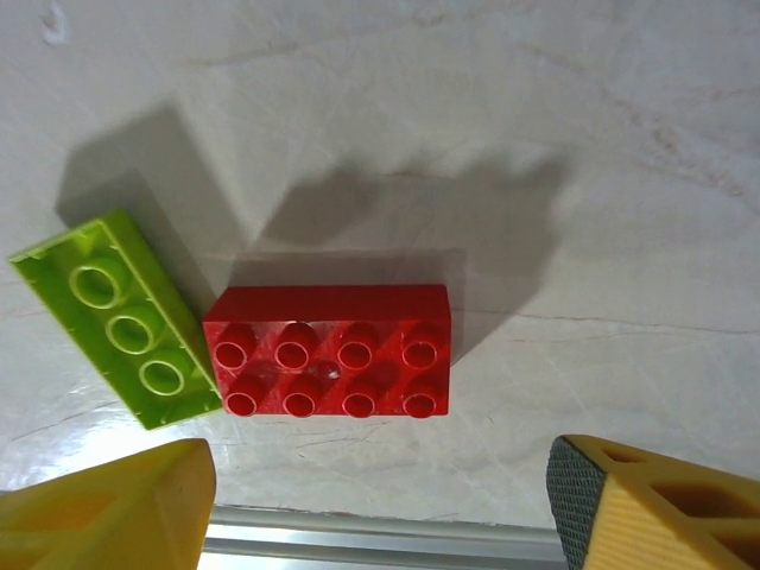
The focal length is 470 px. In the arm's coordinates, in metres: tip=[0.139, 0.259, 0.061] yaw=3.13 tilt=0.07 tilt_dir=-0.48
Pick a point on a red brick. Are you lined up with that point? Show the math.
Red brick: pixel (328, 350)
Where the gripper would land: (388, 367)
Gap right in the picture ~ -0.015 m
Gap up in the picture ~ 0.005 m
Picture right, in the arm's axes = (cos(yaw), sin(yaw)) = (cos(3.13), sin(3.13)) = (-1.000, 0.012)
Picture up, in the arm's axes = (-sin(yaw), cos(yaw)) = (-0.012, -1.000)
Move = gap right * picture right + gap up * picture up = -0.015 * (-1.000, 0.012) + 0.005 * (-0.012, -1.000) = (0.015, -0.005) m
New position = tip + move = (0.139, 0.259) + (0.015, -0.005) = (0.154, 0.254) m
Distance to move = sqrt(0.015**2 + (-0.005)**2) = 0.016 m
Lined up (within 0.02 m)? 0.016 < 0.02, so yes
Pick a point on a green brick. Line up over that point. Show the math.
Green brick: pixel (118, 318)
Where the gripper would land: (388, 367)
Gap right in the picture ~ -0.075 m
Gap up in the picture ~ 0.010 m
Picture right, in the arm's axes = (cos(yaw), sin(yaw)) = (cos(3.13), sin(3.13)) = (-1.000, 0.012)
Picture up, in the arm's axes = (-sin(yaw), cos(yaw)) = (-0.012, -1.000)
Move = gap right * picture right + gap up * picture up = -0.075 * (-1.000, 0.012) + 0.010 * (-0.012, -1.000) = (0.075, -0.011) m
New position = tip + move = (0.139, 0.259) + (0.075, -0.011) = (0.214, 0.248) m
Distance to move = sqrt(0.075**2 + (-0.011)**2) = 0.076 m
Lined up before the move (within 0.02 m)? 0.076 >= 0.02, so no
